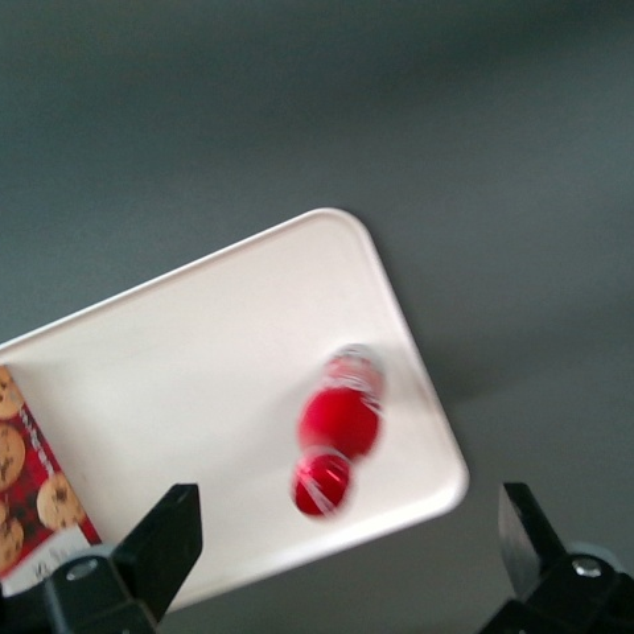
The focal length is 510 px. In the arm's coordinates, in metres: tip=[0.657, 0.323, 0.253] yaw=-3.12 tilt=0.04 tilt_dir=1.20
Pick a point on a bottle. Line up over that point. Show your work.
Bottle: at (340, 423)
Where the gripper would land: (370, 333)
Offset right in the picture ≈ -0.013 m
Offset up in the picture ≈ -0.023 m
Picture right, in the arm's axes = (cos(yaw), sin(yaw)) = (cos(-3.12), sin(-3.12)) = (-1.000, -0.022)
Picture up, in the arm's axes = (-sin(yaw), cos(yaw)) = (0.022, -1.000)
Move = offset right × picture right + offset up × picture up = -0.013 × (-1.000, -0.022) + (-0.023) × (0.022, -1.000) = (0.012, 0.023) m
New position = tip + move = (0.657, 0.323) + (0.012, 0.023) = (0.669, 0.346) m
Distance to move = √(0.012² + 0.023²) = 0.026 m
Lined up to begin with (within 0.02 m)? 0.026 ≥ 0.02, so no
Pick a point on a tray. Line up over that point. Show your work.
Tray: at (188, 395)
Where the gripper would land: (370, 333)
Offset right in the picture ≈ -0.152 m
Offset up in the picture ≈ -0.049 m
Picture right, in the arm's axes = (cos(yaw), sin(yaw)) = (cos(-3.12), sin(-3.12)) = (-1.000, -0.022)
Picture up, in the arm's axes = (-sin(yaw), cos(yaw)) = (0.022, -1.000)
Move = offset right × picture right + offset up × picture up = -0.152 × (-1.000, -0.022) + (-0.049) × (0.022, -1.000) = (0.151, 0.052) m
New position = tip + move = (0.657, 0.323) + (0.151, 0.052) = (0.808, 0.375) m
Distance to move = √(0.151² + 0.052²) = 0.160 m
Lined up to begin with (within 0.02 m)? 0.160 ≥ 0.02, so no
